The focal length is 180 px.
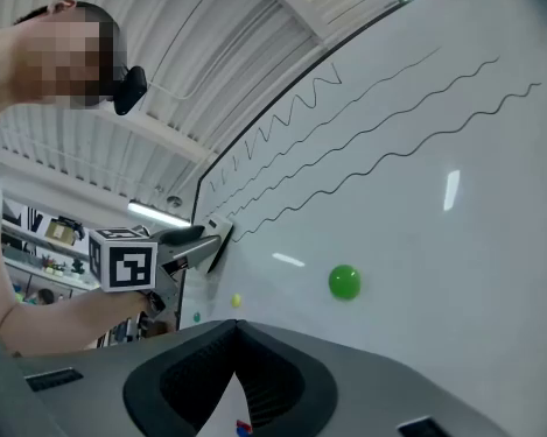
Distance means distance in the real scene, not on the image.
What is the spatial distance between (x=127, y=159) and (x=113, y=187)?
69.6 cm

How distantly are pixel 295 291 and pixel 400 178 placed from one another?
146mm

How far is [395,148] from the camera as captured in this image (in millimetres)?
157

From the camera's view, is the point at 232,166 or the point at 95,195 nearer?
the point at 232,166

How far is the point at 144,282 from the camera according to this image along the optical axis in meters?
0.175

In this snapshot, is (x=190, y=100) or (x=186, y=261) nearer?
(x=186, y=261)

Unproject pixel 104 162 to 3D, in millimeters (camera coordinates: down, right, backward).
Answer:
(-781, -2038, -1577)

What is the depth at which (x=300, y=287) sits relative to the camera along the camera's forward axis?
0.176 m

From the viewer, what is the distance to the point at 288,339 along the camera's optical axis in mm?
79

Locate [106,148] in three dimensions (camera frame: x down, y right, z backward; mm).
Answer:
(-880, -1838, -1442)

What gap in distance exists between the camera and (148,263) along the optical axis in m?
0.179

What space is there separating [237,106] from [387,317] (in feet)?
5.531

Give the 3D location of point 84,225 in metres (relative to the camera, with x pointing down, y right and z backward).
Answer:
(0.011, -2.904, -1.829)

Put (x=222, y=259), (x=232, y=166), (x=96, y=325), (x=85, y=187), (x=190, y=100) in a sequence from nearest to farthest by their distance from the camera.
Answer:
(x=96, y=325)
(x=222, y=259)
(x=232, y=166)
(x=190, y=100)
(x=85, y=187)

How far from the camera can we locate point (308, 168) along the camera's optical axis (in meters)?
0.234

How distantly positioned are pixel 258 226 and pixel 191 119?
163.8 centimetres

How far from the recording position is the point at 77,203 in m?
1.700

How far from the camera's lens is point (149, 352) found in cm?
5.0

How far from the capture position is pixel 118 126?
1.296 metres

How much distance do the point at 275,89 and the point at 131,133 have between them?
1466mm

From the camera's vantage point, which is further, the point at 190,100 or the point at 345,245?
the point at 190,100

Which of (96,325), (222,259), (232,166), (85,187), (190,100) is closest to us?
(96,325)

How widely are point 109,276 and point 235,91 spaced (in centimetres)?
158.4
